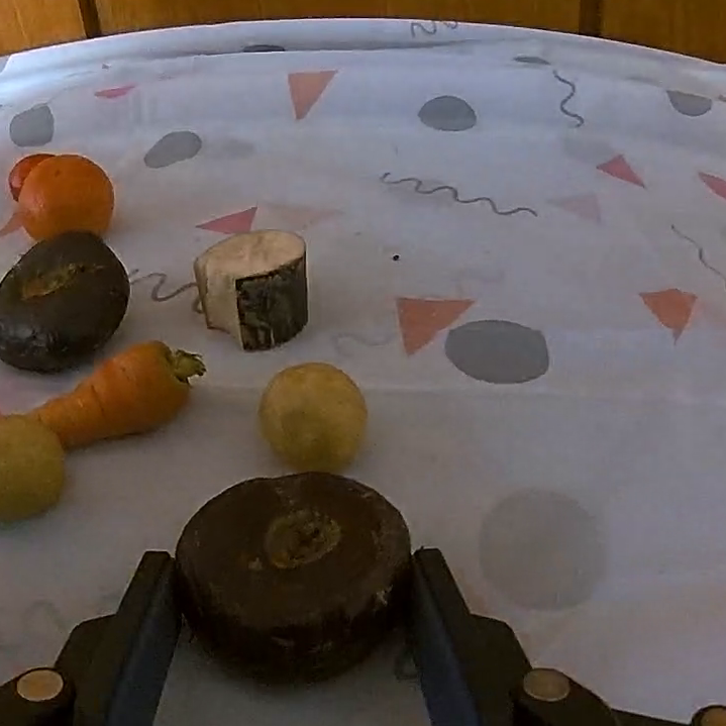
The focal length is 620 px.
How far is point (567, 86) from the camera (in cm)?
26.3
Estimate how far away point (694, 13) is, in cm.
32.2
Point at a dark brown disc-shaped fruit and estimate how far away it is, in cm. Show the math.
Pixel: (290, 568)
Opposite edges: (178, 576), (408, 576)
Size in pixels = 408 - 178 = 230 px
Real size ≈ 4.0 cm
Distance from the camera = focal length × real size / size in pixels = 620 × 4.0 / 230 = 10.8 cm
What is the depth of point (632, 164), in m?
0.25
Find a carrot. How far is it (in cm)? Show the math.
Pixel: (138, 391)
Opposite edges: (102, 364), (148, 431)
Size in pixels = √((148 - 102)² + (431 - 364)²) = 81 px
Real size ≈ 2.0 cm
Distance from the camera = focal length × real size / size in pixels = 620 × 2.0 / 81 = 15.3 cm
